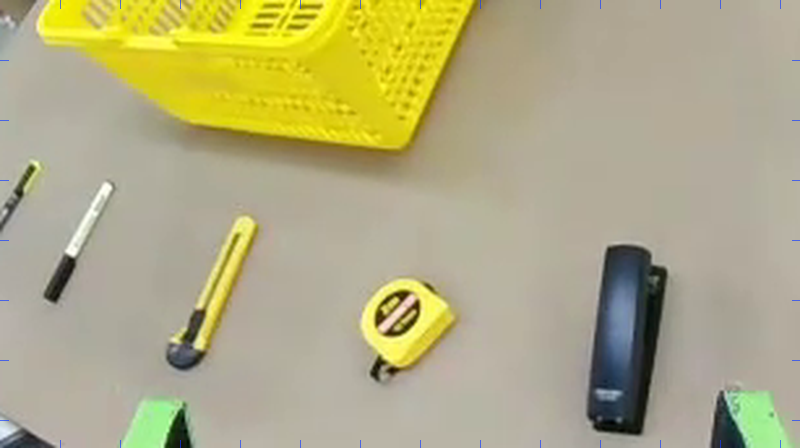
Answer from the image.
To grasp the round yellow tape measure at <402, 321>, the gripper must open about 6.2 cm.
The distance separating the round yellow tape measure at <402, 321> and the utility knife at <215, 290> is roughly 19.5 cm.
